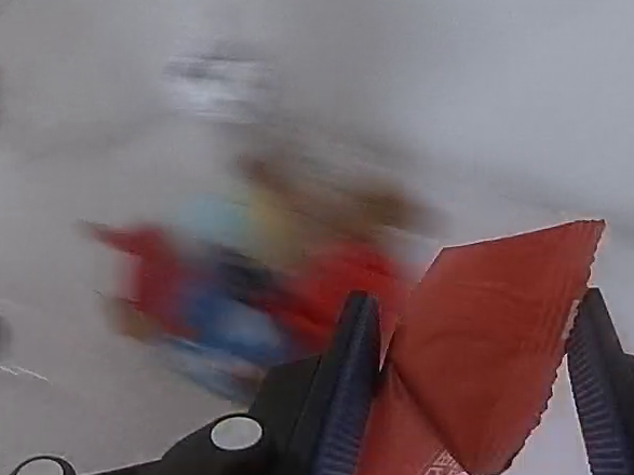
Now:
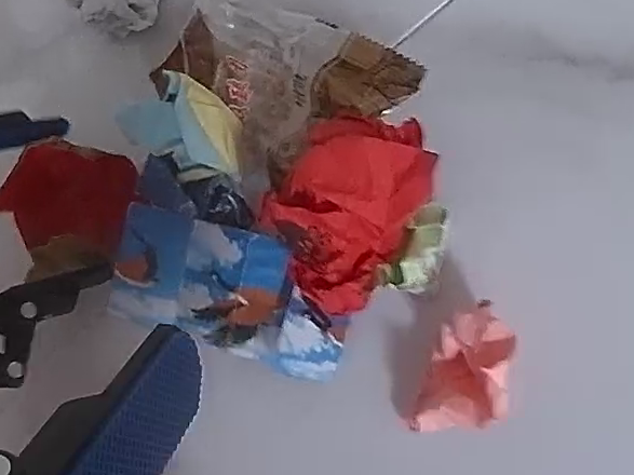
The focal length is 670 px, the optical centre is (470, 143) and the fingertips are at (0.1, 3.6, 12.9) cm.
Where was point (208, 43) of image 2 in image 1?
[283, 170]
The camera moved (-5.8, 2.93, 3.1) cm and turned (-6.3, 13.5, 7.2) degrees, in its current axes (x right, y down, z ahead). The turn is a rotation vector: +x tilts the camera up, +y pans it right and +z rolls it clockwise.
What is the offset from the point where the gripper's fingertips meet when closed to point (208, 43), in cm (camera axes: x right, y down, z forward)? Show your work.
In image 1: (283, 170)
Lens distortion: too large to triangulate
Estimated depth ≈ 30.5 cm
Right of the camera ≈ -12.7 cm
Down from the camera ≈ -4.8 cm
Offset = (right, down, depth) - fingertips = (-12.7, -4.8, 30.5) - (0.1, 3.6, 12.9) = (-12.8, -8.4, 17.6) cm
Between the fingers? no
